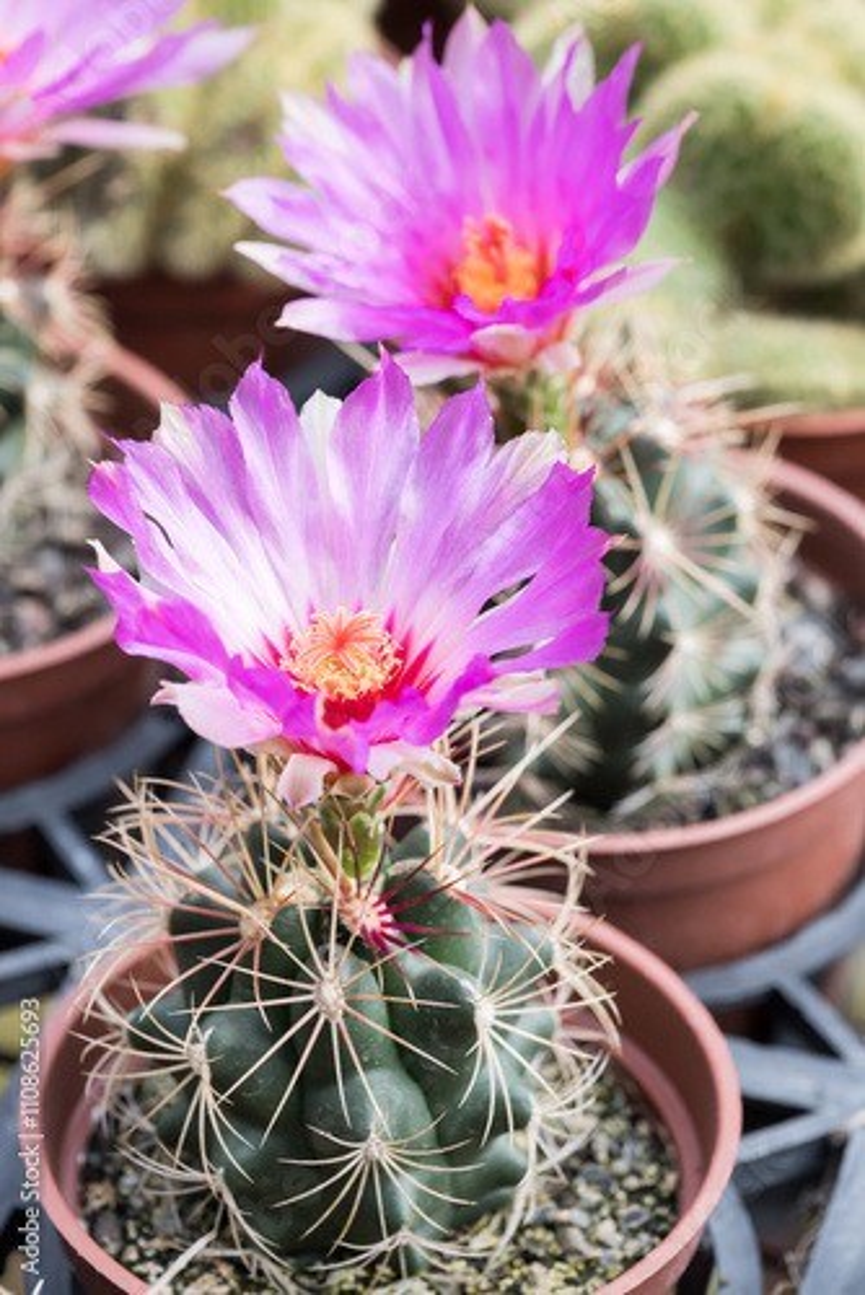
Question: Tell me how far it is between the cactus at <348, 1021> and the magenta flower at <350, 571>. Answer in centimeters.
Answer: The distance of the cactus at <348, 1021> from the magenta flower at <350, 571> is about 5.4 cm.

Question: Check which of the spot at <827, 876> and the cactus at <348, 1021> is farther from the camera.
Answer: When the spot at <827, 876> and the cactus at <348, 1021> are compared by camera distance, the farther is the spot at <827, 876>.

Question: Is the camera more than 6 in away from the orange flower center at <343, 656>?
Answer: Yes

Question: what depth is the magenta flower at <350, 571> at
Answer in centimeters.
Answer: The distance between the lens and the magenta flower at <350, 571> is 33.8 cm.

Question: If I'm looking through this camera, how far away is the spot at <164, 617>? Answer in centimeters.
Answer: Seen from the camera, the spot at <164, 617> lies at a depth of 31.0 cm.

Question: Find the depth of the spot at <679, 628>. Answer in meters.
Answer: From the viewpoint of this photo, the spot at <679, 628> is 0.436 m away.

